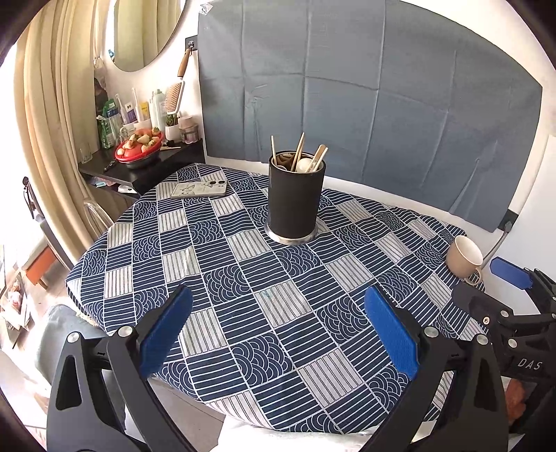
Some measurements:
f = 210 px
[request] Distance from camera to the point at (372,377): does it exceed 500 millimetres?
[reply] No
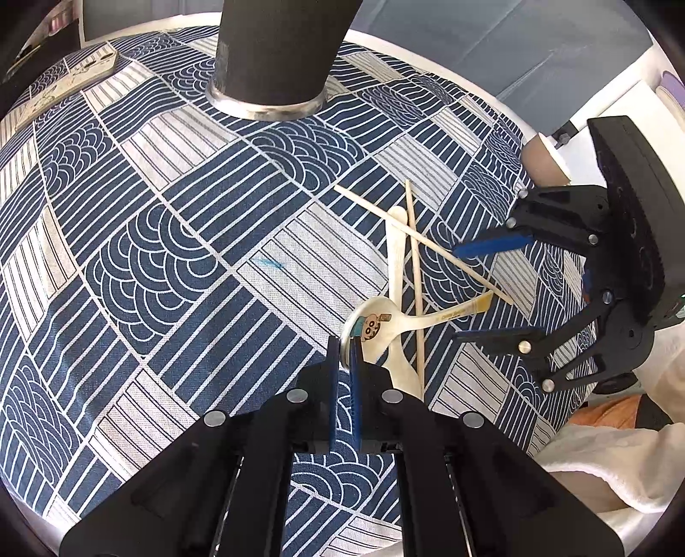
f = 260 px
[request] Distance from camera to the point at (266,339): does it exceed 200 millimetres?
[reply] No
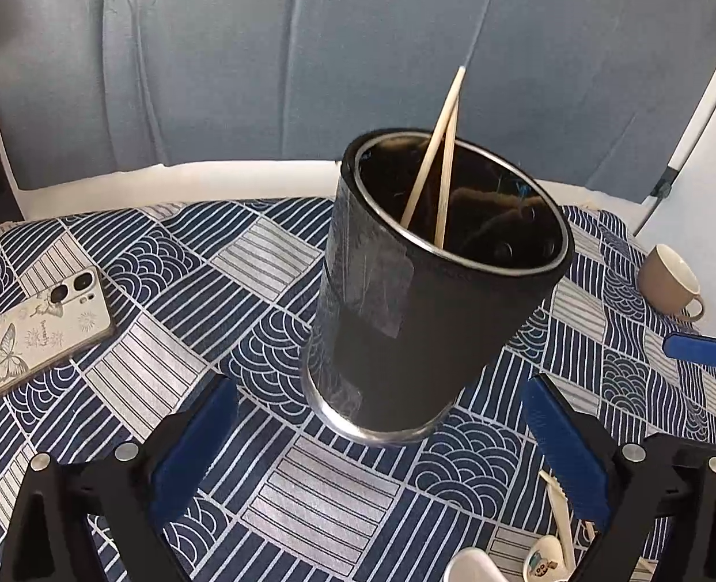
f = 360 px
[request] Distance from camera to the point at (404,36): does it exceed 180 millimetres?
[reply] Yes
